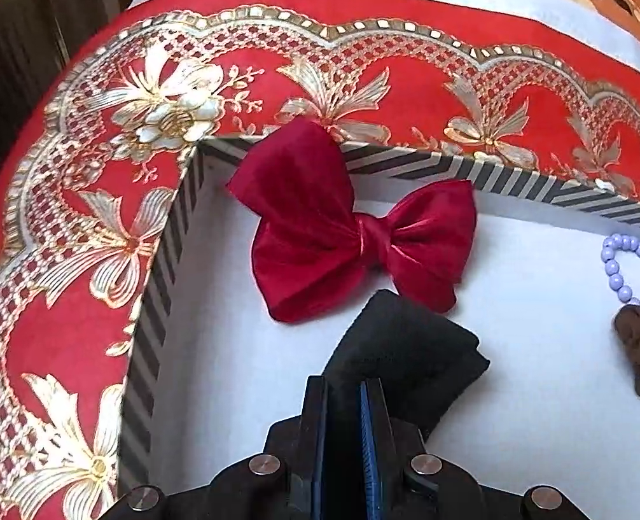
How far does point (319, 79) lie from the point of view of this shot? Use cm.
23.1 cm.
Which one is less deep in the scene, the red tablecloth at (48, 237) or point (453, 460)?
Point (453, 460).
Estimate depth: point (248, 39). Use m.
0.235 m.
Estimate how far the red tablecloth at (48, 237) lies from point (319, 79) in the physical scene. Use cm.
18.3 cm.
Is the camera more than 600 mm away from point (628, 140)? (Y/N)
N.
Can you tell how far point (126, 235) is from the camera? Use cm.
17.8 cm.
